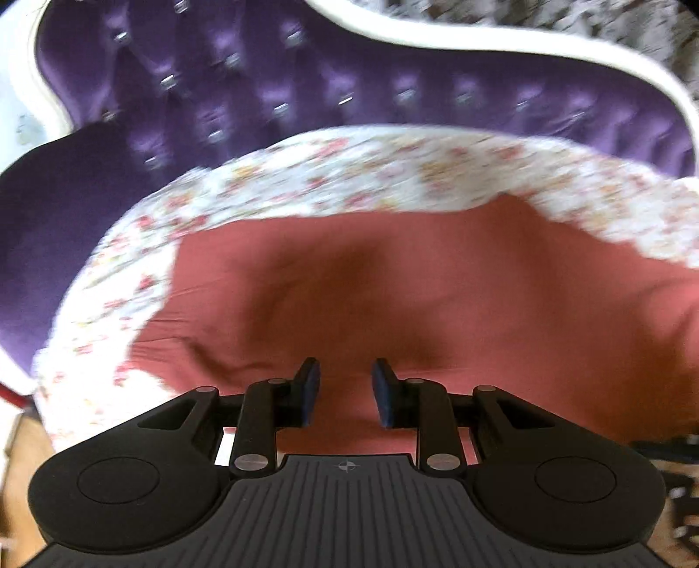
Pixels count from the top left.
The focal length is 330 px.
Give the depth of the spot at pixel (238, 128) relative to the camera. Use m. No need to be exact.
approximately 0.45 m

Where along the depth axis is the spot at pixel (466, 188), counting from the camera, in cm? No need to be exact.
approximately 32 cm

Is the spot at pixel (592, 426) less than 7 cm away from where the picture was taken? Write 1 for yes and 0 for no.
0

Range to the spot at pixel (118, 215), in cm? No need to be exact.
approximately 36 cm

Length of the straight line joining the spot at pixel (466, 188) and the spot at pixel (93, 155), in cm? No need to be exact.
approximately 50 cm

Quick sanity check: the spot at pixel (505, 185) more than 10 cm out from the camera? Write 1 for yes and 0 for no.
1

